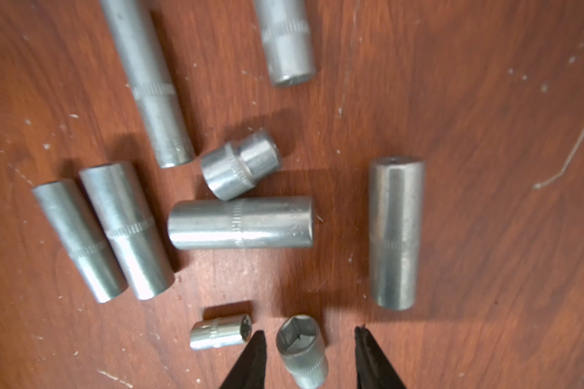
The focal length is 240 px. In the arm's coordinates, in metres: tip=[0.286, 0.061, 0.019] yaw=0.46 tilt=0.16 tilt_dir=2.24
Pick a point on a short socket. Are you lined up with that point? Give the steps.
Short socket: pixel (304, 353)
Where the gripper would land: (317, 346)
Gap right in the image ≈ -0.005 m
Gap up in the image ≈ 0.004 m
Image right, in the arm's axes = (cos(yaw), sin(yaw)) = (cos(0.46), sin(0.46)) = (0.896, 0.444)
Image up, in the arm's axes = (-sin(yaw), cos(yaw)) = (-0.444, 0.896)
Move = gap right × image right + gap up × image up = -0.005 × (0.896, 0.444) + 0.004 × (-0.444, 0.896) = (-0.006, 0.001) m
Goal = tip + move = (0.286, 0.061) + (-0.006, 0.001) = (0.280, 0.062) m
Length of the move = √((-0.006)² + 0.001²) = 0.006 m
Lined up (within 0.02 m)? 0.006 < 0.02, so yes
